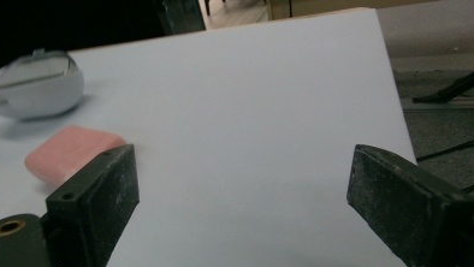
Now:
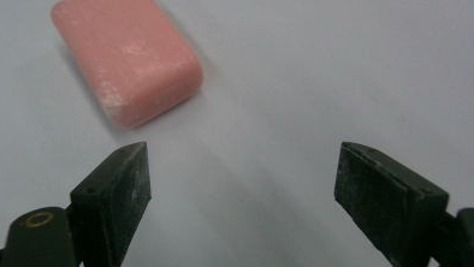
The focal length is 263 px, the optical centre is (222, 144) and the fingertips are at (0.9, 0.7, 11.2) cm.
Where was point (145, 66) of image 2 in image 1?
[89, 151]
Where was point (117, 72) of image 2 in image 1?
[71, 161]
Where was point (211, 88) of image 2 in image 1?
[142, 155]
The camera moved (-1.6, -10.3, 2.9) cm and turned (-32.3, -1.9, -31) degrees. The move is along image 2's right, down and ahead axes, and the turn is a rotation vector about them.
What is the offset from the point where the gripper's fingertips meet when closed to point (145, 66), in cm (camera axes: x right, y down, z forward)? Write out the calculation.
Match in image 1: (89, 151)
Lens distortion: small
Corrected for the turn = (89, 151) rotated by (32.3, 1.9, 31) degrees = (133, -95)
Parallax in y = -95 − 66 = -161 px
Pixels from centre = -95 − 144 = -239 px
Depth = (focal length × move down − pixels from centre × move ahead) / parallax = (263 × (-10.3) − (-239) × 2.9) / (-161) = (-2708.9 − (-693.1)) / (-161) = -2015.8 / (-161) = 12.5 cm
Right of the camera = (x − centre x) × depth / focal length = (145 − 222) × 12.5 / 263 = -3.7 cm
Down from the camera = (y − centre y) × depth / focal length = (66 − 144) × 12.5 / 263 = -3.7 cm
From the fingertips = (right, down, depth) − fingertips = (-3.7, -3.7, 12.5) − (0.9, 0.7, 11.2) = (-4.6, -4.4, 1.3) cm
Is that point where the fingertips would close? no
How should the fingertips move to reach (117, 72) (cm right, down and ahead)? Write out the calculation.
Match in image 1: (71, 161)
Lens distortion: small
Corrected for the turn = (71, 161) rotated by (32.3, 1.9, 31) degrees = (109, -94)
Parallax in y = -94 − 72 = -166 px
Pixels from centre = -94 − 144 = -238 px
Depth = (focal length × move down − pixels from centre × move ahead) / parallax = (263 × (-10.3) − (-238) × 2.9) / (-166) = (-2708.9 − (-690.2)) / (-166) = -2018.7 / (-166) = 12.2 cm
Right of the camera = (x − centre x) × depth / focal length = (117 − 222) × 12.2 / 263 = -4.9 cm
Down from the camera = (y − centre y) × depth / focal length = (72 − 144) × 12.2 / 263 = -3.3 cm
From the fingertips = (right, down, depth) − fingertips = (-4.9, -3.3, 12.2) − (0.9, 0.7, 11.2) = (-5.8, -4.0, 1.0) cm
Is that point where the fingertips would close? no
